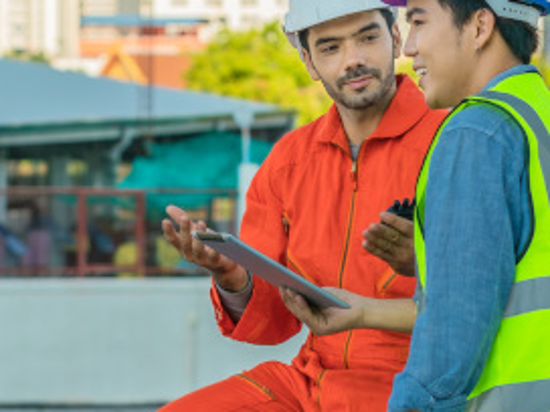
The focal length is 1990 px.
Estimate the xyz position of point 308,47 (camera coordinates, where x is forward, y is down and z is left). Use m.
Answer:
(5.64, -0.45, -0.09)

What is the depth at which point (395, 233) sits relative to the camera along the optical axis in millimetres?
4590

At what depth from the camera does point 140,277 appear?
106 feet

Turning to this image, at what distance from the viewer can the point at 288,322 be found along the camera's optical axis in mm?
5549

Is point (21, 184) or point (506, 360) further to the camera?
point (21, 184)

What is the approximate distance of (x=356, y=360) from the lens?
5.31 metres

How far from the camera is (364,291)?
17.5 ft

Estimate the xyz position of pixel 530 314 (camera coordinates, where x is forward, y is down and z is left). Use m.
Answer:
(4.31, 0.23, -0.55)

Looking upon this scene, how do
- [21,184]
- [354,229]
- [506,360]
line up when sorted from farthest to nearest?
1. [21,184]
2. [354,229]
3. [506,360]

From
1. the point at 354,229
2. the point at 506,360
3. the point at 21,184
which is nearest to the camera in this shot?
the point at 506,360

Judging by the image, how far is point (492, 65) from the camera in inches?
181

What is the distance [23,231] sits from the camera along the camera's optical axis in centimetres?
3267

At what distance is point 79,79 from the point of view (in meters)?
41.9

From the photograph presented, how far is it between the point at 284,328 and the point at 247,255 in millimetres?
1172

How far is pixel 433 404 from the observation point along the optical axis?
13.8ft

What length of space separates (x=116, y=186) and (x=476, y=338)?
105 feet

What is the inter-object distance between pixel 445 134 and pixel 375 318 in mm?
647

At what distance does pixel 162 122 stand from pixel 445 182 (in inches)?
1265

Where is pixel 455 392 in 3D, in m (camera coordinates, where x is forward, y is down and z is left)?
(4.21, 0.40, -0.38)

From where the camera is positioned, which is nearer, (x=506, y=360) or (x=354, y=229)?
(x=506, y=360)

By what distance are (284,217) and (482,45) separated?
1155mm

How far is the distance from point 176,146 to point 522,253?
105 ft
